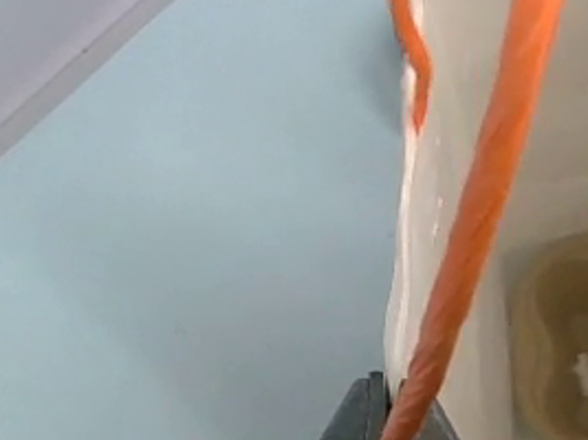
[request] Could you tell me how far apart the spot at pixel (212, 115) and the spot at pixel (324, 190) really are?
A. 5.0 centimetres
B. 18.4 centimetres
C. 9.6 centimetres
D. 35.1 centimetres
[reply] C
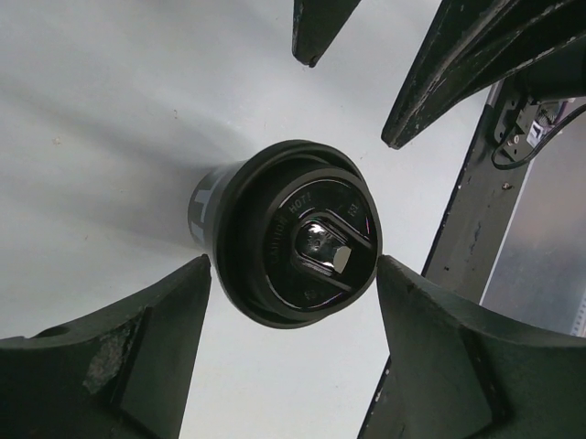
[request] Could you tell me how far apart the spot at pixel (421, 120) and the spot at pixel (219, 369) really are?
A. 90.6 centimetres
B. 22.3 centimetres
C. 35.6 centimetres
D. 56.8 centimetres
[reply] B
